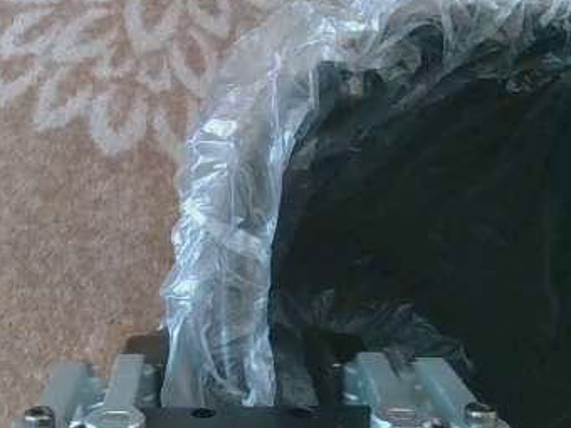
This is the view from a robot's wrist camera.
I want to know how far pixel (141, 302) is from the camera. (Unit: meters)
0.418
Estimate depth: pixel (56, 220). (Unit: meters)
0.422
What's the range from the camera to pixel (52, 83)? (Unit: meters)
0.462
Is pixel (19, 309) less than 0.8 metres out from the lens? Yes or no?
Yes.
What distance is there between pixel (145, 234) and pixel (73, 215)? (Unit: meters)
0.050
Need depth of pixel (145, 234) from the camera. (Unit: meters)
0.436
